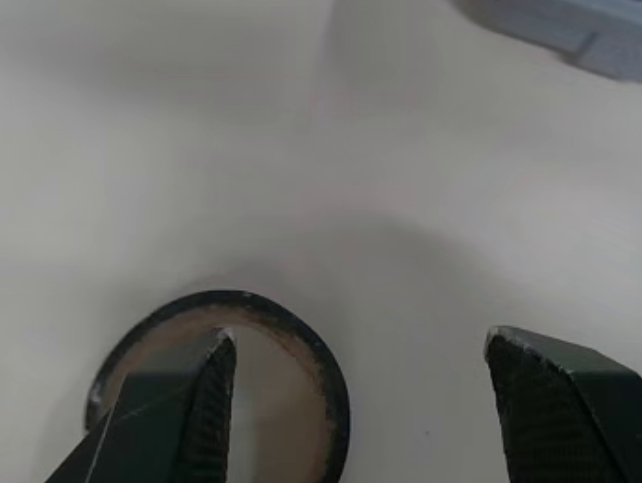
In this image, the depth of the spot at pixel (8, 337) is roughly 119 mm.
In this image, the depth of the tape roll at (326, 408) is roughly 113 mm.
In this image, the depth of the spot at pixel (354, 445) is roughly 113 mm.
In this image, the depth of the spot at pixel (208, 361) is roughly 97 mm.
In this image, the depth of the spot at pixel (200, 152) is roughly 127 mm.
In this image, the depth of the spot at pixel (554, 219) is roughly 124 mm.
